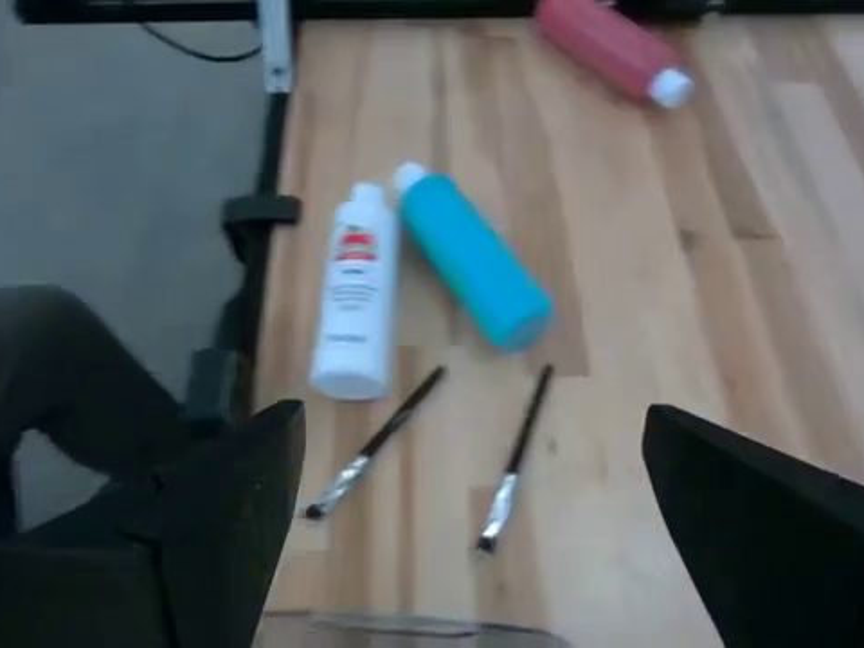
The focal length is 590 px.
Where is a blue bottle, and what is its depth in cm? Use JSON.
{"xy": [499, 294], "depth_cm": 38.4}
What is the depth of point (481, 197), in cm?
48.3
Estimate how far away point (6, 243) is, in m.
1.484
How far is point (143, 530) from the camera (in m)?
0.060
